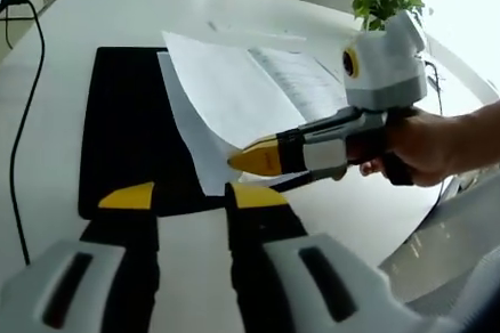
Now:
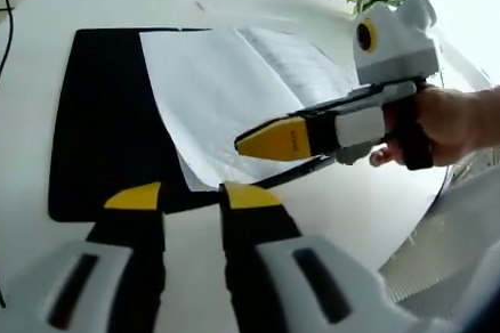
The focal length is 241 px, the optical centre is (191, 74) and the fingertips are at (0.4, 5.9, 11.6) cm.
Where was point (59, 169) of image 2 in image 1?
[89, 174]
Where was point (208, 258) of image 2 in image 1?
[216, 254]
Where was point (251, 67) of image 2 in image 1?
[261, 85]
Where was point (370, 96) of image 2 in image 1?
[346, 122]
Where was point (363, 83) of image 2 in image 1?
[350, 105]
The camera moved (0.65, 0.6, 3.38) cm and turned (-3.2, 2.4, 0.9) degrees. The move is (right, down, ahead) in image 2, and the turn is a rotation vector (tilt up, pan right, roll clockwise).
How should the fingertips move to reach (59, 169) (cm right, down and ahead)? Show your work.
In image 1: (89, 174)
Lens distortion: too large to triangulate
Estimated depth ≈ 17.7 cm
Right of the camera ≈ -11.6 cm
Down from the camera ≈ 8.4 cm
Offset = (right, down, depth) − fingertips = (-11.6, 8.4, 17.7) − (0.4, 5.9, 11.6) = (-12.0, 2.5, 6.1) cm
Would the fingertips close on that exact spot? no
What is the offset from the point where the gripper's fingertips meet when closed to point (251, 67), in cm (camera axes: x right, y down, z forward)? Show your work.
In image 1: (261, 85)
Lens distortion: small
With the camera's turn undone = (261, 85) rotated by (3.2, -2.4, -0.9) degrees = (250, 70)
Disparity in y = 70 − 67 = 3 px, too small to triangulate
Estimated depth ≈ 35.0 cm
Right of the camera ≈ 8.9 cm
Down from the camera ≈ -0.9 cm
Offset = (right, down, depth) − fingertips = (8.9, -0.9, 35.0) − (0.4, 5.9, 11.6) = (8.5, -6.8, 23.4) cm
Would the fingertips close on that exact spot? no
